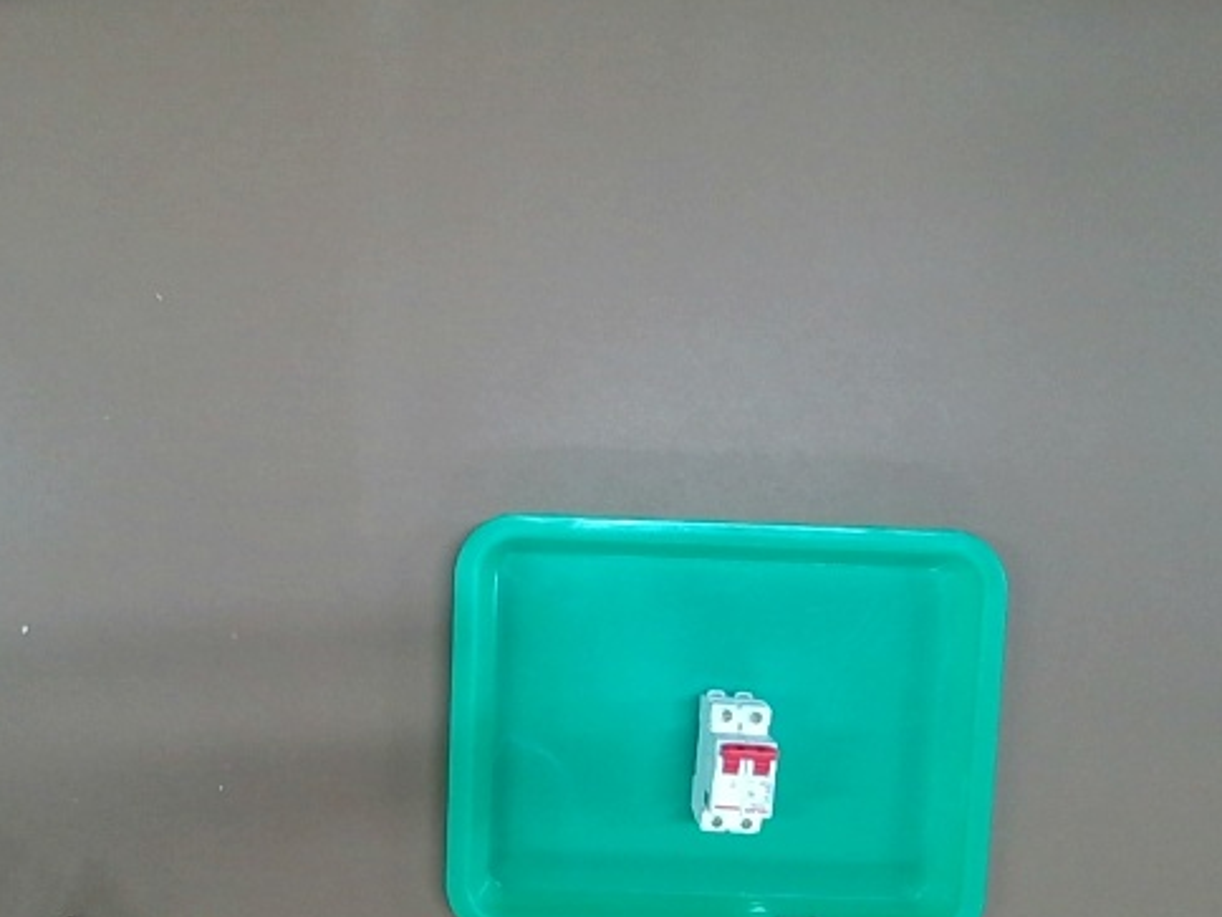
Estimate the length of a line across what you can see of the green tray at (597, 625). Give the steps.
Real size ≈ 33.1 cm
Edges: (452, 725), (992, 746)
Apparent size = sqrt((992 - 452)^2 + (746 - 725)^2) = 540 px
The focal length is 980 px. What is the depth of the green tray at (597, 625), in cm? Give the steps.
Distance from the camera = focal length * real size / apparent size = 980 * 33.1 / 540 = 60.1 cm
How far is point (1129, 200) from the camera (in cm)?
59.3
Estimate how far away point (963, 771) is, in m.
0.604
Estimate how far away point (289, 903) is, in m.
0.628
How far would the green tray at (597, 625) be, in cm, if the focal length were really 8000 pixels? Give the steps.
Distance from the camera = focal length * real size / apparent size = 8000 * 33.1 / 540 = 490.4 cm
